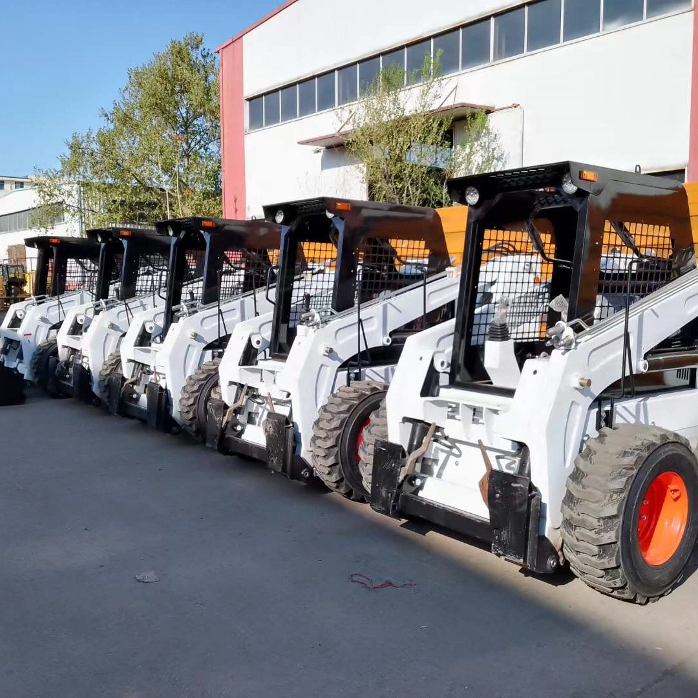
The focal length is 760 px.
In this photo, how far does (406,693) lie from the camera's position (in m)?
3.22

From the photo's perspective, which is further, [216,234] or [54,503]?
[216,234]

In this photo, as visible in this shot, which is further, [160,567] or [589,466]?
[160,567]

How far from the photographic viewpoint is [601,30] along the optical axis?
47.5ft

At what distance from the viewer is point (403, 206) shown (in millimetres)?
6711

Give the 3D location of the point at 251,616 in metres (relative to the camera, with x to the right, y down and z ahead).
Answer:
(-0.51, 1.39, 3.96)

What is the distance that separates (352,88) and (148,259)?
37.5ft

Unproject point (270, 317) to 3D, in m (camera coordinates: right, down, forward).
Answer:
(-0.72, -0.29, 6.99)

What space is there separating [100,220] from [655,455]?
30286 mm

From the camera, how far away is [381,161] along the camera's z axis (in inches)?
663

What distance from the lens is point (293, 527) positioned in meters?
5.34

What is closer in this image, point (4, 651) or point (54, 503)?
point (4, 651)

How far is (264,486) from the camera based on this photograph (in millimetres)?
6371

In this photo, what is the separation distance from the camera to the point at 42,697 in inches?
127

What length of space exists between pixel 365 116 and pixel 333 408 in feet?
42.5

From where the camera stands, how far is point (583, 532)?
3.74 meters

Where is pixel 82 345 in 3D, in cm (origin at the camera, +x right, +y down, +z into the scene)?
(-341, -5, 975)

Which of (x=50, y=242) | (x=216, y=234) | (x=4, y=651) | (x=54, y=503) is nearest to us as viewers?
(x=4, y=651)

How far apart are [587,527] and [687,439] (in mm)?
1197

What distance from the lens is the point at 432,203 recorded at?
17.6m

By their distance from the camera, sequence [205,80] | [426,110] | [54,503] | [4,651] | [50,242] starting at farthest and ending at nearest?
[205,80] > [426,110] > [50,242] > [54,503] > [4,651]

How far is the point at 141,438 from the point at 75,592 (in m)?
4.03

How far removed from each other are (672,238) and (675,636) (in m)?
2.35
